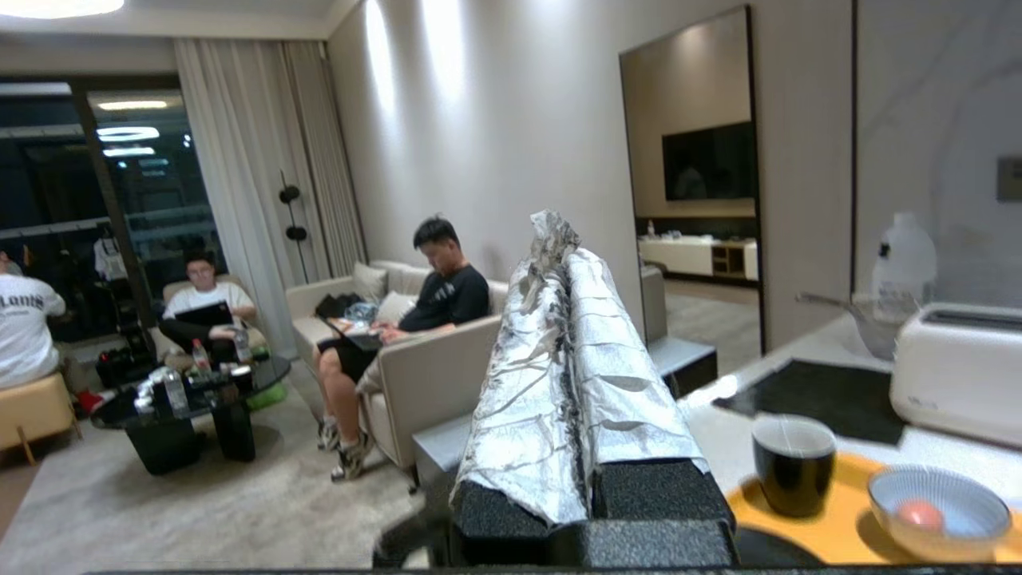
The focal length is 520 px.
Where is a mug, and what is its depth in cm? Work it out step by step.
Location: (794, 464)
Opposite edges: (793, 414), (793, 517)
Apparent size = 517 - 414 = 103 px
Physical size ≈ 12.3 cm
Distance from the camera = focal length * physical size / apparent size = 520 * 12.3 / 103 = 62.1 cm
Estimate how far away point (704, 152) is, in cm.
163.8
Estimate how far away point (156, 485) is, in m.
2.771
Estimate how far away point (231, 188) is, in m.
4.223
